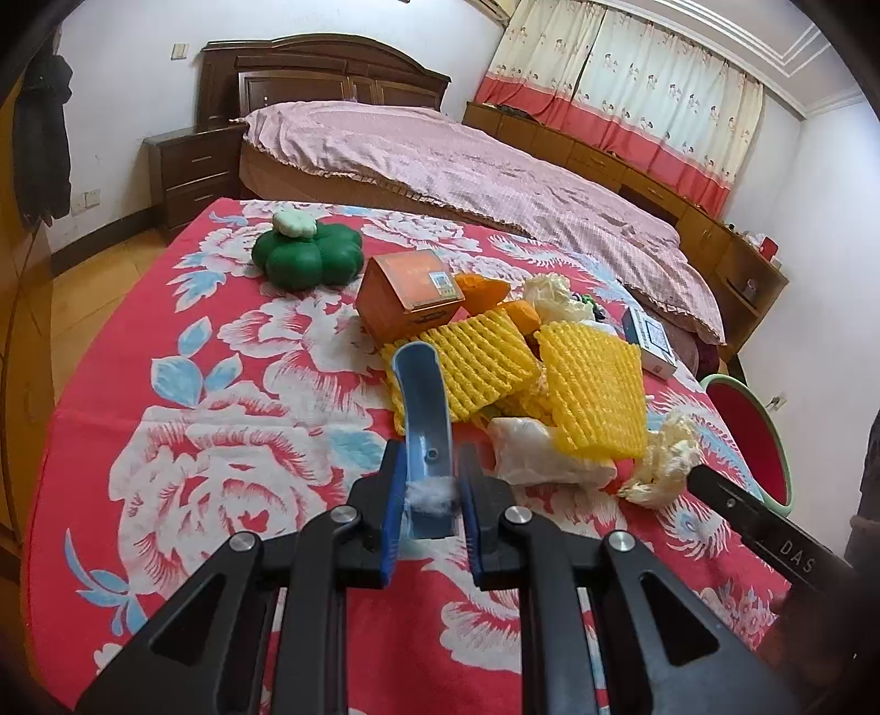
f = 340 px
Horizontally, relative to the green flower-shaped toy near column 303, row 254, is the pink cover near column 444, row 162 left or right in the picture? Right
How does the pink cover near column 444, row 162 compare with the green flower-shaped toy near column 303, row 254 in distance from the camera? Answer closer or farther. Farther
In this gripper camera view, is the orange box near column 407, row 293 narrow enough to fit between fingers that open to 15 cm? Yes
